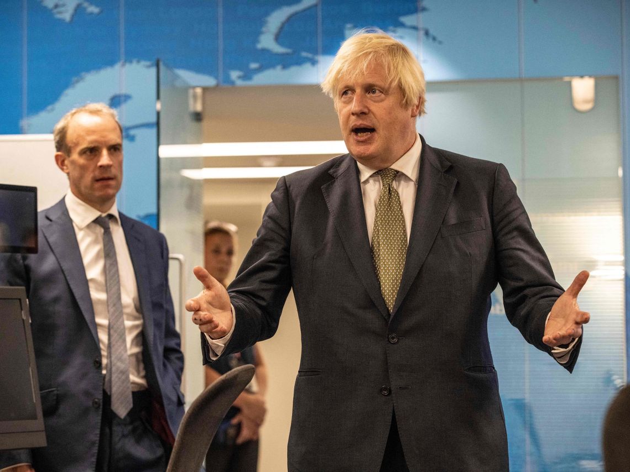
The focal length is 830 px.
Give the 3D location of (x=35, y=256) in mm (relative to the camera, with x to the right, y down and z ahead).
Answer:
(-981, 73, 2887)

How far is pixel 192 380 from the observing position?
4731mm

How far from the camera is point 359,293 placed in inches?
75.4

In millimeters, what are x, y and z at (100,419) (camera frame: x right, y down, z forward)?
(-715, 614, 2751)

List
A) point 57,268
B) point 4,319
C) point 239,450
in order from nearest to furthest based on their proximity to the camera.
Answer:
point 4,319 → point 57,268 → point 239,450

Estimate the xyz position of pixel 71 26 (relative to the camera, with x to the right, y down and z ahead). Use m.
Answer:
(-1.58, -1.36, 5.34)

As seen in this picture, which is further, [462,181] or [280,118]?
[280,118]

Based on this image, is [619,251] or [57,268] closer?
[57,268]

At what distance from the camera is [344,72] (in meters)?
2.15

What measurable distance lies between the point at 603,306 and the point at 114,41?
344 centimetres

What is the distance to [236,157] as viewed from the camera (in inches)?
199

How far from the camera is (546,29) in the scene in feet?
16.8

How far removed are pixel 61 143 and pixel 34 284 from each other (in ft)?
2.13

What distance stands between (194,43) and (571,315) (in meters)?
4.06

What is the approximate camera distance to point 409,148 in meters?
2.15

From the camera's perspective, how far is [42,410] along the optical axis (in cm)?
274

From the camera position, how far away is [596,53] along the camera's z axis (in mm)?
5098

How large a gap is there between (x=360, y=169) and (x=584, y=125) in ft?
10.6

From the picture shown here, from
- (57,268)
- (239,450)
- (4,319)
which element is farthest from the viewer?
(239,450)

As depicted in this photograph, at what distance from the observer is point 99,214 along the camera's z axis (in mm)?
3086

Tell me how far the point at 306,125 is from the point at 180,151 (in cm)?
87

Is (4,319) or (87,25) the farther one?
(87,25)

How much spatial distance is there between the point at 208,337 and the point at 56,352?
1149 mm
